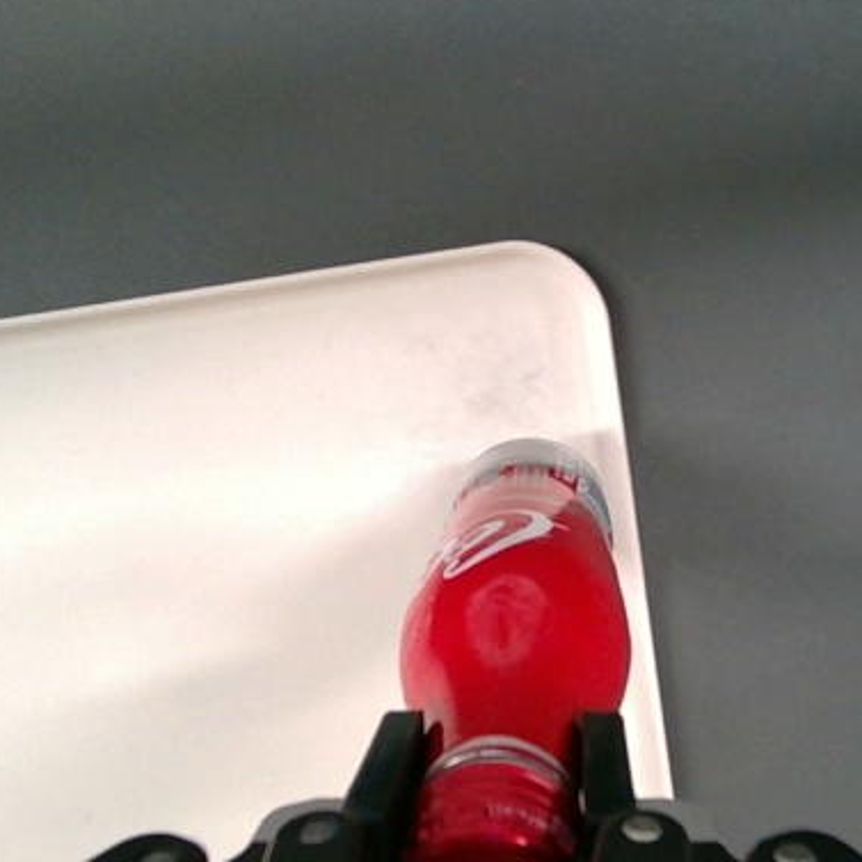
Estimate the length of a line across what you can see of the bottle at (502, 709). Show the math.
True span ≈ 3.3 cm
Opposite edges: (419, 709), (611, 709)
Apparent span = 611 - 419 = 192 px
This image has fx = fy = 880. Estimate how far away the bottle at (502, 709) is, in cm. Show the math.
Depth = focal length * true span / apparent span = 880 * 3.3 / 192 = 15.1 cm
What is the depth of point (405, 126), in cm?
32.6
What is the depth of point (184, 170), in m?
0.327
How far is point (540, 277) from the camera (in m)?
0.331
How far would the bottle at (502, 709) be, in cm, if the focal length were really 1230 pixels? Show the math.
Depth = focal length * true span / apparent span = 1230 * 3.3 / 192 = 21.1 cm
